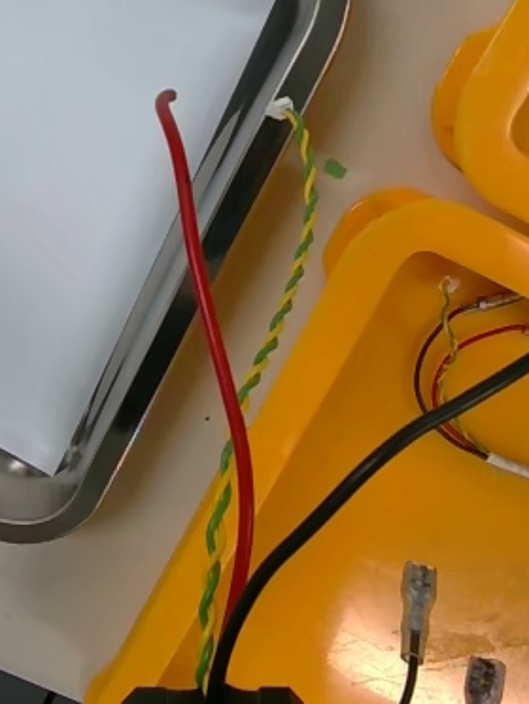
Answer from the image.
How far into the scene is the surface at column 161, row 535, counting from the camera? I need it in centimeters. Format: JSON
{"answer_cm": 33}
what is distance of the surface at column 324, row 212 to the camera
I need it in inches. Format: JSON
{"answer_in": 11}
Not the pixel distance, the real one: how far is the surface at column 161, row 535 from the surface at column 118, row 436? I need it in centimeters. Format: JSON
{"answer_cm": 7}
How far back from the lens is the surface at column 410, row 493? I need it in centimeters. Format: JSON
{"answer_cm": 32}
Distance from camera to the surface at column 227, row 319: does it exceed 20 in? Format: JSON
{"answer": false}
